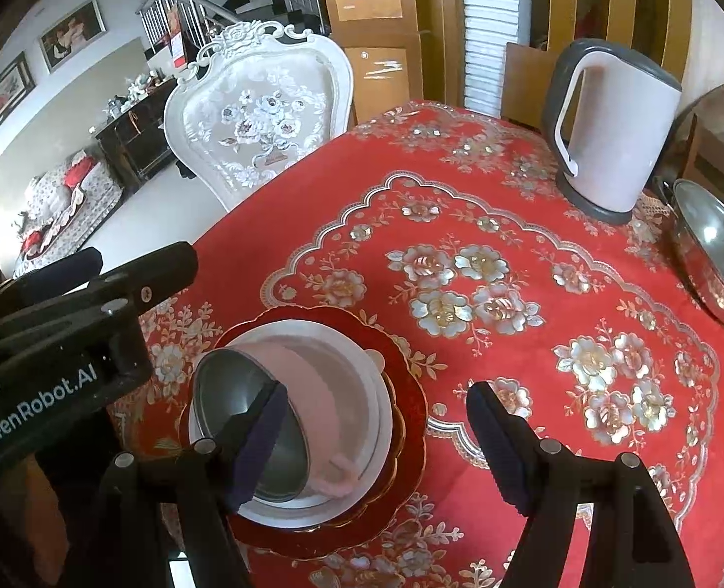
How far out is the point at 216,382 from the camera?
17.6 centimetres

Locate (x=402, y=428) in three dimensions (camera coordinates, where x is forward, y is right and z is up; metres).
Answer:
(0.190, 0.027, -0.091)

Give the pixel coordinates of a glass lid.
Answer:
[718,251]

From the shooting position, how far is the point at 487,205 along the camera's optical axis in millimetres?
365

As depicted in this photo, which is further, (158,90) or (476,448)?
(158,90)

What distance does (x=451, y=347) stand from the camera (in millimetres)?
268

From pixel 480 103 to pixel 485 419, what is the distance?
112.3 centimetres

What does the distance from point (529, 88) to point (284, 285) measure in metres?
0.927

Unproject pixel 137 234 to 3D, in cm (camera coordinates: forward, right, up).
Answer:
(188.9, -177.6, 47.9)

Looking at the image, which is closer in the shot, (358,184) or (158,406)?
(158,406)

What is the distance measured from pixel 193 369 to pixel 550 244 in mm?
439

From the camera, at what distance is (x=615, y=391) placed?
20.8 centimetres

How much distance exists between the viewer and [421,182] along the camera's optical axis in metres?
0.408

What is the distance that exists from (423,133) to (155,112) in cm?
312.7

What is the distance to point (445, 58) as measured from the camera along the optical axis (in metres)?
0.775

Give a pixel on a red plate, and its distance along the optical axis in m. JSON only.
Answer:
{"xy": [409, 409], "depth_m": 0.197}

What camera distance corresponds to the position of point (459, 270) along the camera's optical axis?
12.33 inches

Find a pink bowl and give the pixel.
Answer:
[328, 384]

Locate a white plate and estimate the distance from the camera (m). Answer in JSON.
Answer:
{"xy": [384, 409], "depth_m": 0.189}

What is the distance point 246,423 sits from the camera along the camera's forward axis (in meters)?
0.086

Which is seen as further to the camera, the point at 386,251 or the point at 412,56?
the point at 412,56
